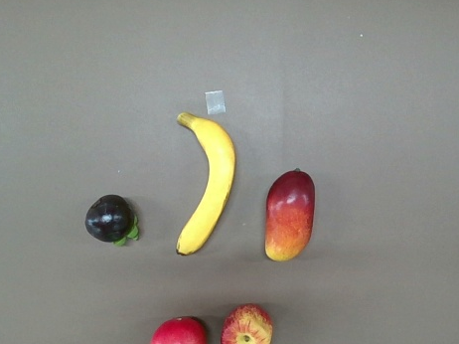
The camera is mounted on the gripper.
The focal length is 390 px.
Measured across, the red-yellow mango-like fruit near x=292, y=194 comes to 6 cm.
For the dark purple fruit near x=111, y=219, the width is 6 cm.
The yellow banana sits 50 cm from the camera.
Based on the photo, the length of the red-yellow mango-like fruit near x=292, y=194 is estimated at 11 cm.
